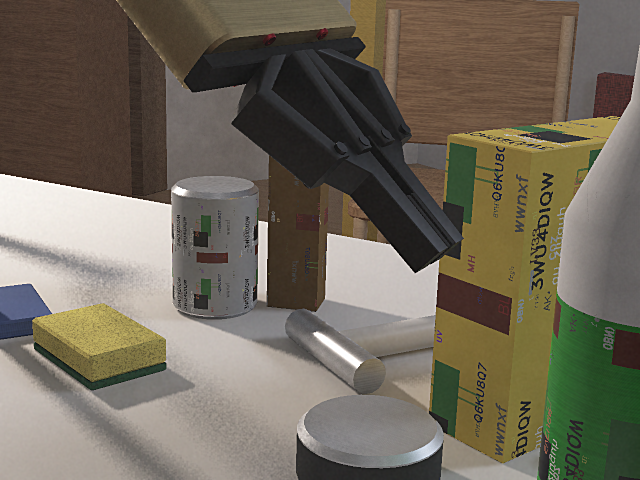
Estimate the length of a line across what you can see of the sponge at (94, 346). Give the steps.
True size ≈ 8.5 cm
Edges: (46, 357), (156, 334)
Size in pixels = √((156 - 46)² + (357 - 334)²) = 112 px
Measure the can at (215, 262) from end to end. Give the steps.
True size ≈ 12.3 cm
Edges: (215, 176), (215, 319)
Size in pixels = 319 - 176 = 143 px
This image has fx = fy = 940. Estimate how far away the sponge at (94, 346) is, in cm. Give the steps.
Distance from the camera = focal length × true size / size in pixels = 940 × 8.5 / 112 = 71.3 cm
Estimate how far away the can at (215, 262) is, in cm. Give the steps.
Distance from the camera = focal length × true size / size in pixels = 940 × 12.3 / 143 = 80.9 cm
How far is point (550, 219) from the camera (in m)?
0.547
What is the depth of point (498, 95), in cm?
211.3
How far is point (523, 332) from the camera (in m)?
0.556
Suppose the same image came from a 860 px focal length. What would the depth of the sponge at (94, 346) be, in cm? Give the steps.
Distance from the camera = focal length × true size / size in pixels = 860 × 8.5 / 112 = 65.3 cm
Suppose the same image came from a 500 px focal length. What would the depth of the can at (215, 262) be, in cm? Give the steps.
Distance from the camera = focal length × true size / size in pixels = 500 × 12.3 / 143 = 43.0 cm
